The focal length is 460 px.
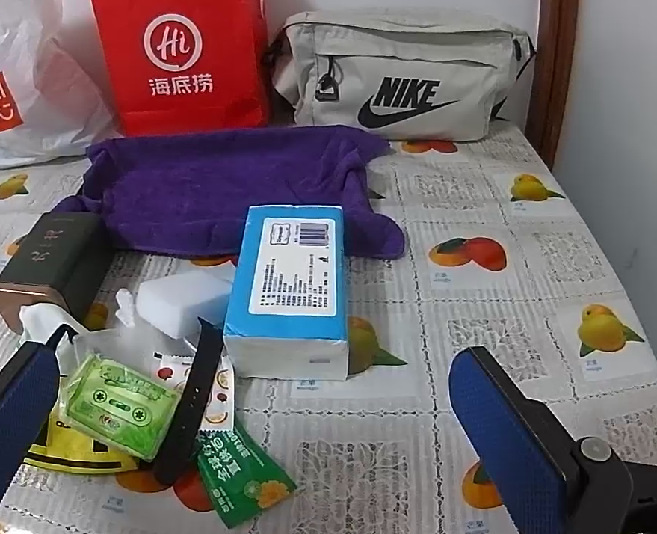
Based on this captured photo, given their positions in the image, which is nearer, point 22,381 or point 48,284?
point 22,381

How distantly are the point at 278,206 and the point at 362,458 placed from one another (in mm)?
238

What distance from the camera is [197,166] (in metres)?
0.59

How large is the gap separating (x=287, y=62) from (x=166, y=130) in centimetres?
21.2

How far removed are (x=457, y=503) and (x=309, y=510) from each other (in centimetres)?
10.1

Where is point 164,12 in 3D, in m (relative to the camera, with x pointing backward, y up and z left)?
(-0.520, 0.341, 0.212)

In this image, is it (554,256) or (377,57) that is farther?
(377,57)

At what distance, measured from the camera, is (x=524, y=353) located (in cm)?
37.4

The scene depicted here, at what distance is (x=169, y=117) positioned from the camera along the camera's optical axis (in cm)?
62.9

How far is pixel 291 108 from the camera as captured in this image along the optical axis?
0.70 meters

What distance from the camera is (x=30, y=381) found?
0.09m

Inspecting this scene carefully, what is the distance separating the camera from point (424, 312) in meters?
0.41

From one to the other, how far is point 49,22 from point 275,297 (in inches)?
20.04

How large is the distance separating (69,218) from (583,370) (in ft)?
1.66

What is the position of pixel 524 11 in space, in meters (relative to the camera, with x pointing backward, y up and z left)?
(-0.659, 0.422, -0.359)

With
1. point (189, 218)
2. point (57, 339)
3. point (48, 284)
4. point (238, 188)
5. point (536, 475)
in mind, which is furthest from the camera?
point (238, 188)

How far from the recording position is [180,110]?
0.62 meters

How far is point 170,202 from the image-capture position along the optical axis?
0.53m

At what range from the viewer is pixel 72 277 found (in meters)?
0.36

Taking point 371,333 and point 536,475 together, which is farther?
point 371,333

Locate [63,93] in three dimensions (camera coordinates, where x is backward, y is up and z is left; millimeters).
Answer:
(-546, 246, 376)

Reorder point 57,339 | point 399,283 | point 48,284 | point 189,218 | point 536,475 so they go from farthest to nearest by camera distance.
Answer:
point 189,218
point 399,283
point 48,284
point 57,339
point 536,475

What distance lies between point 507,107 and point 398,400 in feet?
2.12
